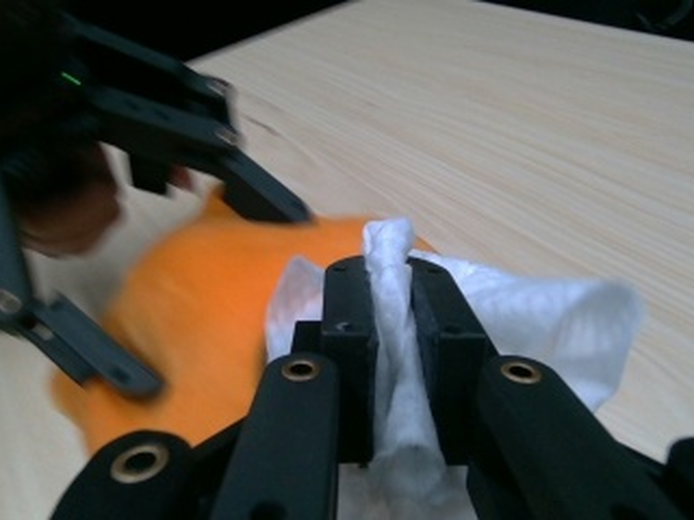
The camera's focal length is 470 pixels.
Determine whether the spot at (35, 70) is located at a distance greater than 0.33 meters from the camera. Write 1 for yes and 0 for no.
0
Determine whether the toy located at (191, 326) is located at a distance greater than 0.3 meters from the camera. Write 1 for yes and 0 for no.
0
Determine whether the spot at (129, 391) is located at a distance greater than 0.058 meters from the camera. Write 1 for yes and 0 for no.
1
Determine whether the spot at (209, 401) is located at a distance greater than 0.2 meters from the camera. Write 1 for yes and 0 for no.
0
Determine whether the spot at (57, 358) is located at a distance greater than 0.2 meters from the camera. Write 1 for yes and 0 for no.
0
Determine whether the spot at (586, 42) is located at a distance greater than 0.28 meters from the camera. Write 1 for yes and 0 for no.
1
